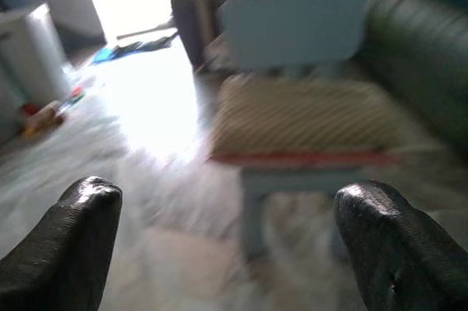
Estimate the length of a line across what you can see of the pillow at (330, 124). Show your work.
Physical size ≈ 42.6 cm
Edge pixels: (215, 119), (396, 127)
Size in pixels = √((396 - 215)² + (127 - 119)²) = 181 px
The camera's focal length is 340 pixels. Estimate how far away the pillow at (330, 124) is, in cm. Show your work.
Distance from the camera = focal length × physical size / size in pixels = 340 × 42.6 / 181 = 80.0 cm
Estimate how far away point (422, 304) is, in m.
0.062
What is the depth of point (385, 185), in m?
0.090
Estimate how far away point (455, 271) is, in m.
0.058
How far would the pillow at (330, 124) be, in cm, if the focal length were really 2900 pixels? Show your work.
Distance from the camera = focal length × physical size / size in pixels = 2900 × 42.6 / 181 = 682.5 cm
